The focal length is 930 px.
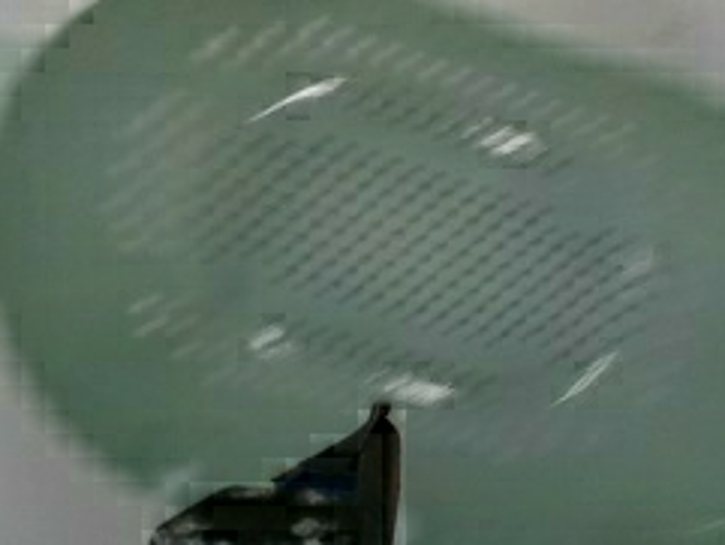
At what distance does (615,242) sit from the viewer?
11.44 inches

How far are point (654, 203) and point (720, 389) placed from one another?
0.217 feet

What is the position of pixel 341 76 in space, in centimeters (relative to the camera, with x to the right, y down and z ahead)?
(-0.6, -6.0, 28.8)

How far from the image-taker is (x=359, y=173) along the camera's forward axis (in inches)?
11.39

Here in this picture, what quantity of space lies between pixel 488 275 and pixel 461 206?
2.4cm

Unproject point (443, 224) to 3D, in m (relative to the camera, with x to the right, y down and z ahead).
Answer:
(0.025, -0.015, 0.290)

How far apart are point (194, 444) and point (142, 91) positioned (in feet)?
0.370

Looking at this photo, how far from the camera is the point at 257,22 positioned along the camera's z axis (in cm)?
28.8

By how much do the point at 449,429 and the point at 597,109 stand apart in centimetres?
11.3

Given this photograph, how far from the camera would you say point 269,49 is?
288 millimetres

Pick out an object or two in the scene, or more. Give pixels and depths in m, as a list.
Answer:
- strainer (413, 245): 0.291 m

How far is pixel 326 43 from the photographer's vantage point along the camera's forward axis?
0.945 feet

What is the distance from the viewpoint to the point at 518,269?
0.291 meters

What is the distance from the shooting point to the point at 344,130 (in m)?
0.289

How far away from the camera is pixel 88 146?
293mm
